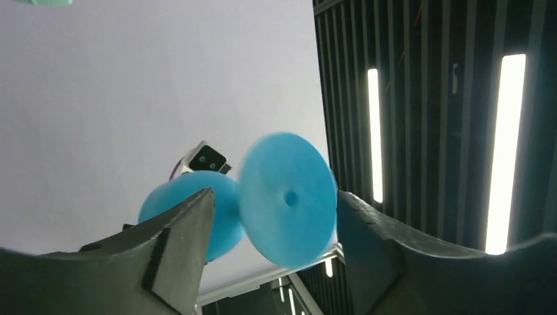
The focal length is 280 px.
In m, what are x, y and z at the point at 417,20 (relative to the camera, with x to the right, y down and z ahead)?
(0.915, -0.906, 1.851)

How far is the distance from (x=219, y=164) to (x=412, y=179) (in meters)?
2.084

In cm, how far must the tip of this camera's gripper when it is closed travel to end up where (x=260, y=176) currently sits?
2.0

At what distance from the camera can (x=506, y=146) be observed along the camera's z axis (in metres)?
1.484

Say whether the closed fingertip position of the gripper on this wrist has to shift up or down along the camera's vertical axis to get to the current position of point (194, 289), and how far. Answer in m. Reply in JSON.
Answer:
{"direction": "down", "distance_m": 0.035}

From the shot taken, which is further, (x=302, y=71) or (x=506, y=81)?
(x=506, y=81)

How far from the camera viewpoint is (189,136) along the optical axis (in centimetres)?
77.3

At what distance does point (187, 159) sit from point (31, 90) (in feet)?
1.666

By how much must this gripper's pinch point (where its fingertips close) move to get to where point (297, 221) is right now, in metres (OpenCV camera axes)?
(0.014, 0.017, 0.010)

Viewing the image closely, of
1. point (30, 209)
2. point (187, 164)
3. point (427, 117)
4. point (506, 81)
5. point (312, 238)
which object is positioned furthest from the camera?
point (427, 117)

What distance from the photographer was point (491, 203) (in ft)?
5.321

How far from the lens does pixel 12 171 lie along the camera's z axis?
0.642 meters

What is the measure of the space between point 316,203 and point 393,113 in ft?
7.378

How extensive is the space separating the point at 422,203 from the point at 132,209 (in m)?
2.009

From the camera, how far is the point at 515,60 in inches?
53.49

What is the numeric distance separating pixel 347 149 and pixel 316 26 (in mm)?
1348

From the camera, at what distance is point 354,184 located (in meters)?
2.965

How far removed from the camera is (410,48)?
1.919 metres

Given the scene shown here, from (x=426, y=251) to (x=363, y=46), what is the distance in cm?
258.6

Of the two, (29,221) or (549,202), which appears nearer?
(29,221)

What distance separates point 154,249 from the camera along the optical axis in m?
0.078

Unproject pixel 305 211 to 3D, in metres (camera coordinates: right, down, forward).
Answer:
(0.015, 0.030, 0.161)

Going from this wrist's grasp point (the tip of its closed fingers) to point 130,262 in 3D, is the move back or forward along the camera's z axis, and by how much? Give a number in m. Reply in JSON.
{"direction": "back", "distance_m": 0.084}

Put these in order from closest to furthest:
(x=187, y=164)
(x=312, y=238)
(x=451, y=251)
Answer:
1. (x=451, y=251)
2. (x=312, y=238)
3. (x=187, y=164)

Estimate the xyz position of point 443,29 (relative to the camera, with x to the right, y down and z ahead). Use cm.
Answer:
(99.2, -77.3, 169.2)

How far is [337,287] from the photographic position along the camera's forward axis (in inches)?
130.44

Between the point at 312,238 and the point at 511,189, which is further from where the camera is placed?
the point at 511,189
